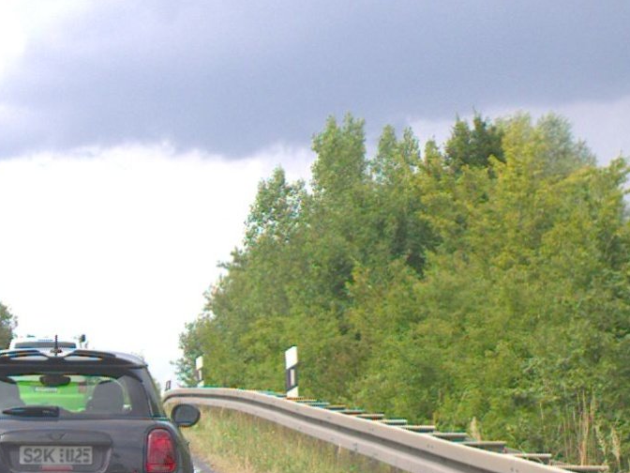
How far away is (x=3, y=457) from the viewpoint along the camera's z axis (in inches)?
735

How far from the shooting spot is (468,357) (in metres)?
41.8

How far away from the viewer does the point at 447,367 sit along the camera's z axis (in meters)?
41.9

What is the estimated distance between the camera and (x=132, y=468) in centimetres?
1867
